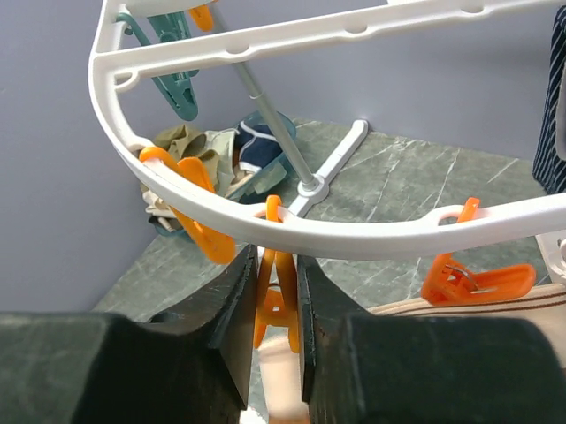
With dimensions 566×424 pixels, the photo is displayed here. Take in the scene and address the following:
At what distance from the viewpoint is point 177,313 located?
7.6 cm

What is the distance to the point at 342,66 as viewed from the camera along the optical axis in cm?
65.8

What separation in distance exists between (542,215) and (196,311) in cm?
10.8

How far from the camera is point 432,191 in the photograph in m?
0.59

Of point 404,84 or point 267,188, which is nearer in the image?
point 404,84

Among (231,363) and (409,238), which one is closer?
(231,363)

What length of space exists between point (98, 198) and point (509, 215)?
0.81 m

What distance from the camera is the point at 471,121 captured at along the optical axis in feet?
1.85

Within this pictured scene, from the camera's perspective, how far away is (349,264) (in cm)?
57.2

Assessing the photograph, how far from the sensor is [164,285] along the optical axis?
2.427 feet

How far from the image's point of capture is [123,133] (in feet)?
0.45

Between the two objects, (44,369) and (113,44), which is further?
(113,44)

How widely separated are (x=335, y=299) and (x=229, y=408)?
0.114 ft

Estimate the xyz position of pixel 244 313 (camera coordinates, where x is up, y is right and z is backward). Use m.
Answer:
(-0.026, -0.011, -0.087)

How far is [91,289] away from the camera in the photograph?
0.80 meters

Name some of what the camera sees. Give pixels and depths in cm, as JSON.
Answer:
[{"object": "orange clothespin", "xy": [277, 295], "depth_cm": 12.6}]

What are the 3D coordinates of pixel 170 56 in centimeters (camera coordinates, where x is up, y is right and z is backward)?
(7.4, -5.8, -16.7)

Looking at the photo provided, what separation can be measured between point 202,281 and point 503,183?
1.848 ft
